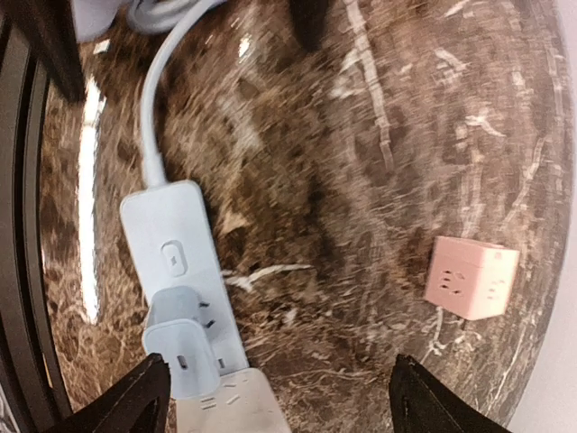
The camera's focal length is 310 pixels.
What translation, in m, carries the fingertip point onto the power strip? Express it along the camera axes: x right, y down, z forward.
[-0.056, -0.048, 0.058]
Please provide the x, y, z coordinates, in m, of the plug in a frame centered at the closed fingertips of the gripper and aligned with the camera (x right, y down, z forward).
[-0.043, 0.010, 0.027]
